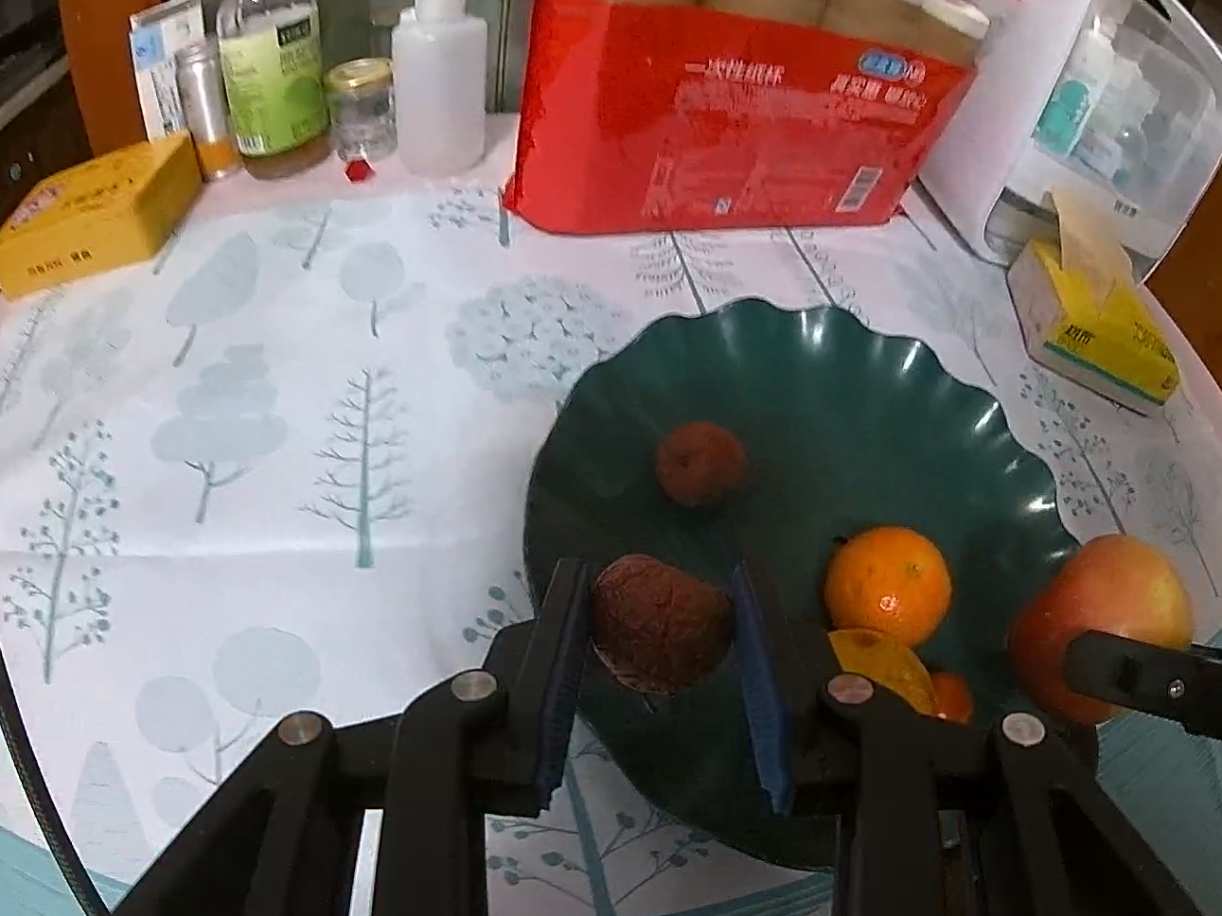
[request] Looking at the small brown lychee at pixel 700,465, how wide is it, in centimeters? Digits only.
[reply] 3.4
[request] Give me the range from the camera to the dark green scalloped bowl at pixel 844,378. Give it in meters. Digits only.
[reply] 0.268
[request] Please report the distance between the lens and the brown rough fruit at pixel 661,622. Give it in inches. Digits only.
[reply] 4.2
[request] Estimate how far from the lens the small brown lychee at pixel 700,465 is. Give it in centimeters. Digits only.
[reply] 20.6
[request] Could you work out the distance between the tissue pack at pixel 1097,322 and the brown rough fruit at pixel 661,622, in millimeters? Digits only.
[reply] 367
